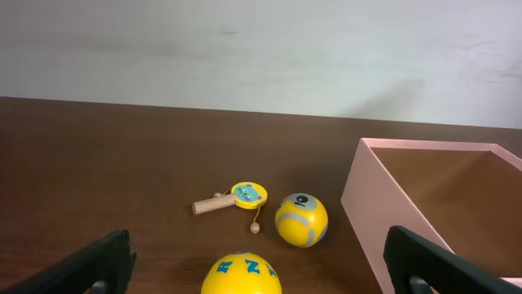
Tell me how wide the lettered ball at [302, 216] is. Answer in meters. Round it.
It measures about 0.06 meters.
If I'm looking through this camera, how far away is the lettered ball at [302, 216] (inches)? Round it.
It's about 11 inches away.
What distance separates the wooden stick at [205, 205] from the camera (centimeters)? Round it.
Approximately 32 centimeters.
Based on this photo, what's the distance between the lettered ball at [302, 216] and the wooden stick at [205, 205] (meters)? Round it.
Around 0.12 meters, point to point.
